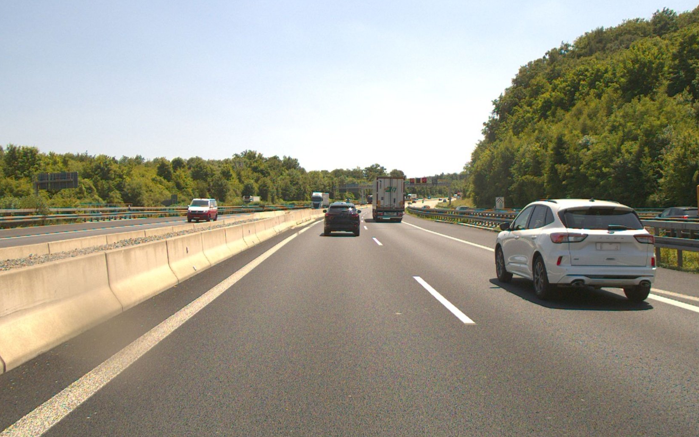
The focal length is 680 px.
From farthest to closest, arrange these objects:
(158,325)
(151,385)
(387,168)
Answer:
(387,168) > (158,325) > (151,385)

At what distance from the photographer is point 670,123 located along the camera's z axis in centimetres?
7363

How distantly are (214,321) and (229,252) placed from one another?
10.9 meters

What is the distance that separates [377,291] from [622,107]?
73.1m

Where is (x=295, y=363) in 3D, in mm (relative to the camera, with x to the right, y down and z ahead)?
(-527, 1358, 6762)

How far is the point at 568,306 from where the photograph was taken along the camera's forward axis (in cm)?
1028

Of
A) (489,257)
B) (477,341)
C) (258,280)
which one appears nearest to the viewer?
(477,341)

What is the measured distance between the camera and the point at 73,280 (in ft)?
27.1

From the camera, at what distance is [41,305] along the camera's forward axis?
7.35m

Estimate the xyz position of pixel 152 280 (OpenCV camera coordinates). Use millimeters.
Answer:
(-3349, 1006, 11618)

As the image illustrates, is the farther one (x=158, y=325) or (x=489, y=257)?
(x=489, y=257)

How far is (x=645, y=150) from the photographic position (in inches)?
2725

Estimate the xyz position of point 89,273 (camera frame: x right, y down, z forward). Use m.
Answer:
(-3.36, 0.68, 8.83)

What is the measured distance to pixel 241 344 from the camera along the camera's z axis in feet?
24.1

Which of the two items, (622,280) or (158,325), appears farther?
(622,280)

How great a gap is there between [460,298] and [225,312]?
157 inches

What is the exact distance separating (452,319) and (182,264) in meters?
6.80

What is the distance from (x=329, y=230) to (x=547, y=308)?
2301 centimetres

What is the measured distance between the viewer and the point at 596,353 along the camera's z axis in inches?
289

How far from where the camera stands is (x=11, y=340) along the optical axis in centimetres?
643

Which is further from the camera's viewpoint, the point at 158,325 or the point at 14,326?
the point at 158,325

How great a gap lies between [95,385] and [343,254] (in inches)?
619

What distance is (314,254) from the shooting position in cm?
2132
